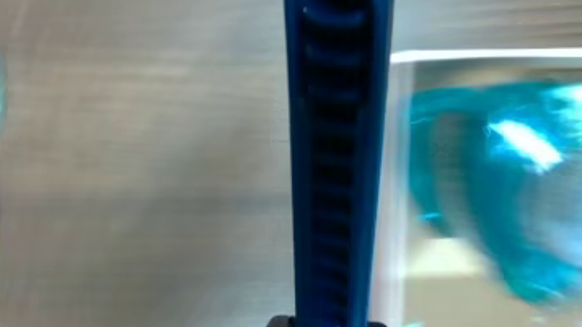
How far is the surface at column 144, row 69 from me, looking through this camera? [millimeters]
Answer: Approximately 283 millimeters
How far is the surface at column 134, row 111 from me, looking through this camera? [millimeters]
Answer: Approximately 285 millimeters
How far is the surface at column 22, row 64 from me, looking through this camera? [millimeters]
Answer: Approximately 281 millimeters
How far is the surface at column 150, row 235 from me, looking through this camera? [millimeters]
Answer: Approximately 292 millimeters
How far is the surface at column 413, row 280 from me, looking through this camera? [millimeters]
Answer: Approximately 299 millimeters
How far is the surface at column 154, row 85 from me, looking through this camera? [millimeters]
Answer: Approximately 284 millimeters
